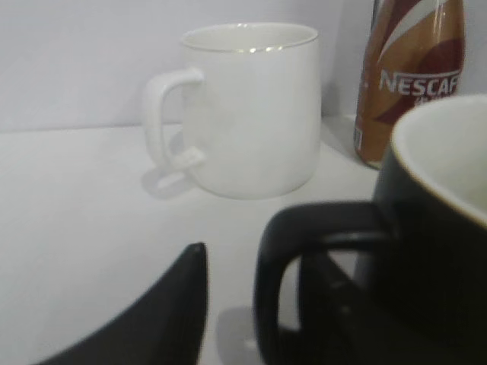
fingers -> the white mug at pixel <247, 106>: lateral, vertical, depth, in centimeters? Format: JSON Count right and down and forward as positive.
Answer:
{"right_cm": -0.1, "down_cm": -3.2, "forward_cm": 9.8}
